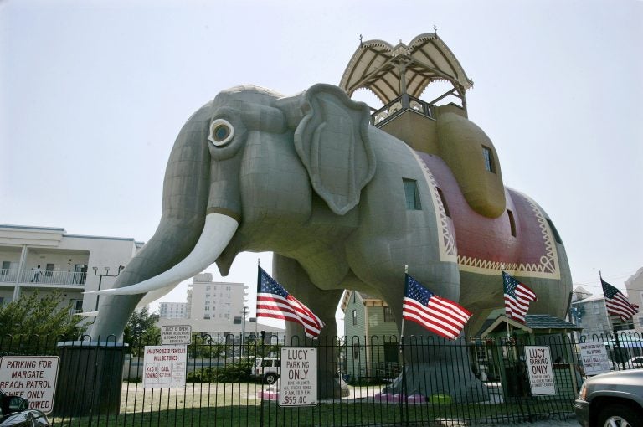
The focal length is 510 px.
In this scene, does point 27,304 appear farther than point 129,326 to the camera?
No

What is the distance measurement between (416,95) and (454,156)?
641 cm

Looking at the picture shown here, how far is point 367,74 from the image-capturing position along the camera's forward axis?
59.9 feet

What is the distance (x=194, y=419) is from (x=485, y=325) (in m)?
23.1

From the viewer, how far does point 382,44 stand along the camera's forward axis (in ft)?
55.4

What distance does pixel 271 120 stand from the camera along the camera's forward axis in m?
10.8

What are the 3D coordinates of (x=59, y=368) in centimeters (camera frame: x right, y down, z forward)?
(-436, 259, 851)

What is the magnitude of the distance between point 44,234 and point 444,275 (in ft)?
116

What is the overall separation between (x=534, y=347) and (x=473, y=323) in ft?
23.3

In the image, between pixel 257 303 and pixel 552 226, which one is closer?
pixel 257 303

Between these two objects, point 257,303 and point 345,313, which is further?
point 345,313

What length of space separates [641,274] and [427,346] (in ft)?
201

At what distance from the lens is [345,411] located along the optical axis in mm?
10711

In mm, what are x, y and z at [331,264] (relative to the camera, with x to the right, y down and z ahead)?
(250, 1210, 12188)

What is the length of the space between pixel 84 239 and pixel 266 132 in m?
33.9

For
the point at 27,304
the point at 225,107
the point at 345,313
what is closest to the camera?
the point at 225,107

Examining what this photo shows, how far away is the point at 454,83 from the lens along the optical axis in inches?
699

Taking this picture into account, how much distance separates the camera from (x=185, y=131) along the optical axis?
1086 centimetres

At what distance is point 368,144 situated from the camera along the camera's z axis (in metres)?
11.6

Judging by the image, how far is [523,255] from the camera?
48.2 feet

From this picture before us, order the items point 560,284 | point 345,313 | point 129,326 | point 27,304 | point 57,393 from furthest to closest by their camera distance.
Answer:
point 129,326
point 345,313
point 27,304
point 560,284
point 57,393

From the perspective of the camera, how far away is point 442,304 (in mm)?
9945

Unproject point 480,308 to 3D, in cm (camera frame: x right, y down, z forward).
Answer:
(496, 297, 1594)
